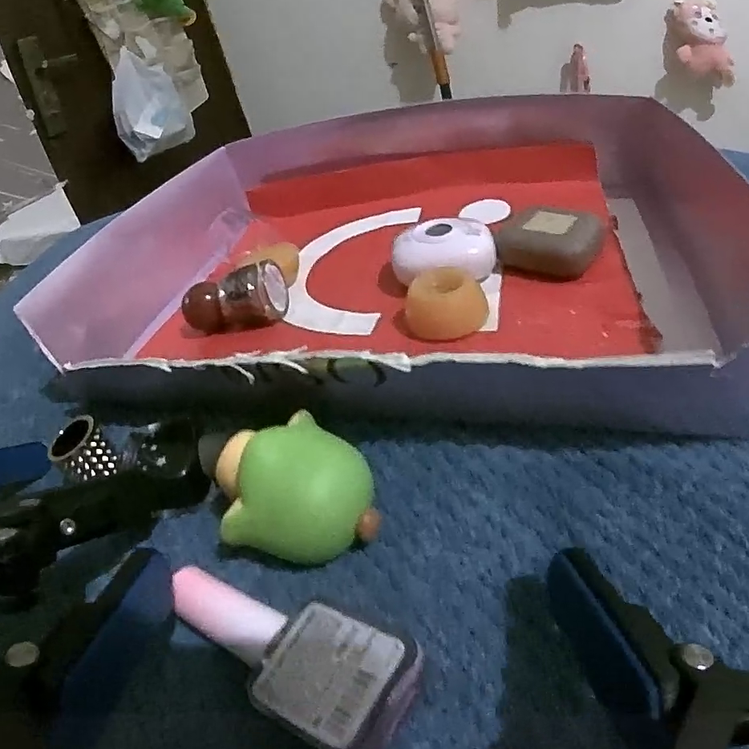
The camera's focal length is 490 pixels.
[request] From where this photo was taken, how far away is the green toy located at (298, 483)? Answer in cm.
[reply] roughly 12.7 cm
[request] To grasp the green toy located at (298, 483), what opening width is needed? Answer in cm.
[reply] roughly 4.1 cm
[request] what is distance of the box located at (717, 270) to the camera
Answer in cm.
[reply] roughly 15.7 cm
